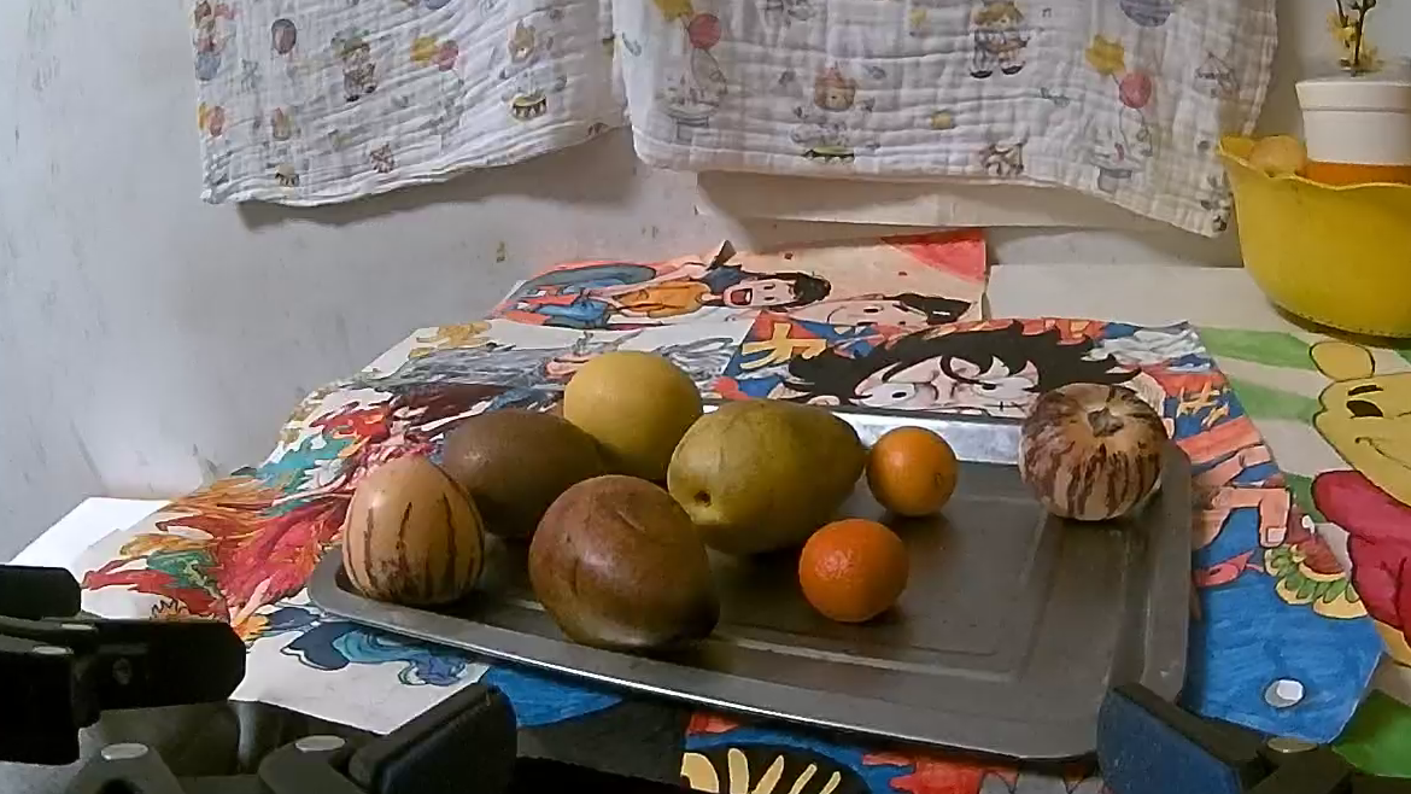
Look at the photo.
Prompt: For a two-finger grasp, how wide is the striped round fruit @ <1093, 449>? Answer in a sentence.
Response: The span of the striped round fruit @ <1093, 449> from edge to edge is 5.1cm.

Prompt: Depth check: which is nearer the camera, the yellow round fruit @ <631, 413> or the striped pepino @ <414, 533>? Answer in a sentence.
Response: Comparing the yellow round fruit @ <631, 413> with the striped pepino @ <414, 533>, the nearer to the camera is the striped pepino.

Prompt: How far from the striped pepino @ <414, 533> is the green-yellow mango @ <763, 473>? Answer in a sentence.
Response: The direct distance between the green-yellow mango @ <763, 473> and the striped pepino @ <414, 533> works out to 12.0cm.

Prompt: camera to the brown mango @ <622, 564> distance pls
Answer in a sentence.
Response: From the lens, the brown mango @ <622, 564> is about 24.8cm away.

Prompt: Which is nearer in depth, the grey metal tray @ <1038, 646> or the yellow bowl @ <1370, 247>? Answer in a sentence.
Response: Looking at the grey metal tray @ <1038, 646> and the yellow bowl @ <1370, 247>, what sits nearer the lens is the grey metal tray.

